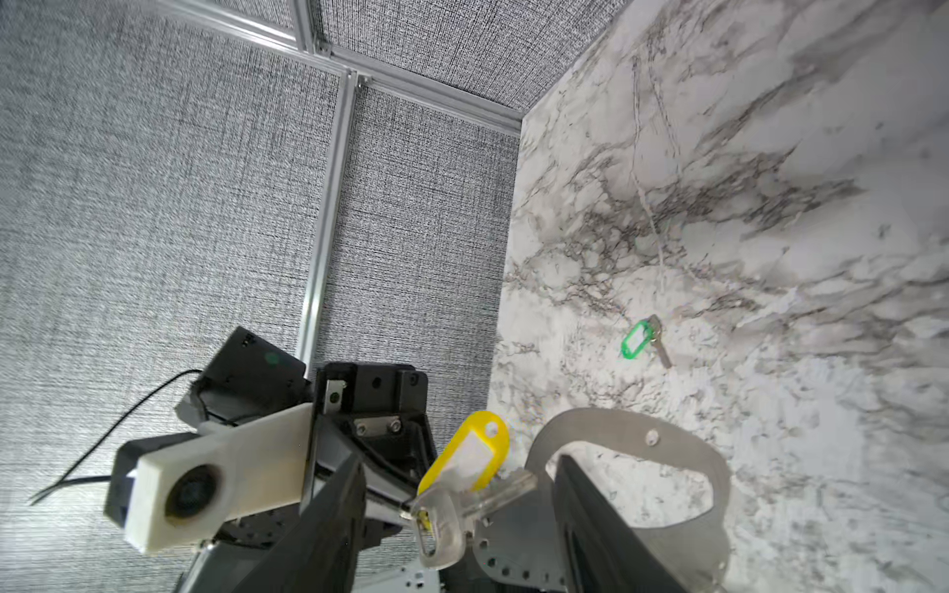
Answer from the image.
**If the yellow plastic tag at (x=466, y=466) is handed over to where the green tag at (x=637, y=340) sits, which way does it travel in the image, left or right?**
right

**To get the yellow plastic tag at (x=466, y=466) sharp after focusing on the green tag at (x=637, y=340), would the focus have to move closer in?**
yes

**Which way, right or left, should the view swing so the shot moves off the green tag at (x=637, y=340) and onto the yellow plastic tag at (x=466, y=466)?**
left

